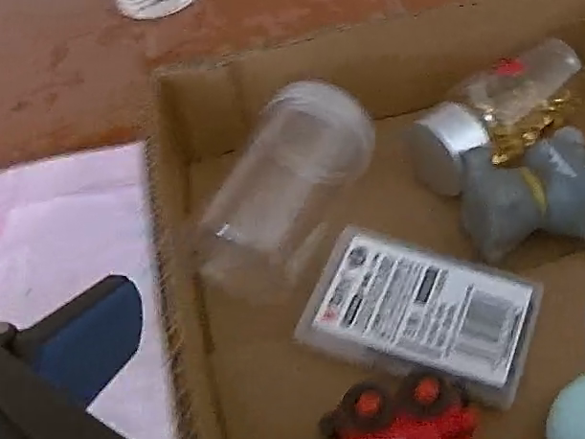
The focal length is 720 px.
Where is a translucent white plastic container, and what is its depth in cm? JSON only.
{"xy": [260, 234], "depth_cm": 25.7}
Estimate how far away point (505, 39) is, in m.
0.36
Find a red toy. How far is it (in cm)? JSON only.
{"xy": [410, 433], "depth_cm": 21.8}
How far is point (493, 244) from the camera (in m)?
0.29
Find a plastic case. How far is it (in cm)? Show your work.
Position in the image: (388, 303)
Edges: (318, 283), (527, 348)
Size in pixels = √((527 - 318)² + (348 - 283)²) = 219 px
True size ≈ 8.5 cm
Distance = focal length × true size / size in pixels = 720 × 8.5 / 219 = 27.9 cm
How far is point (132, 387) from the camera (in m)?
0.27
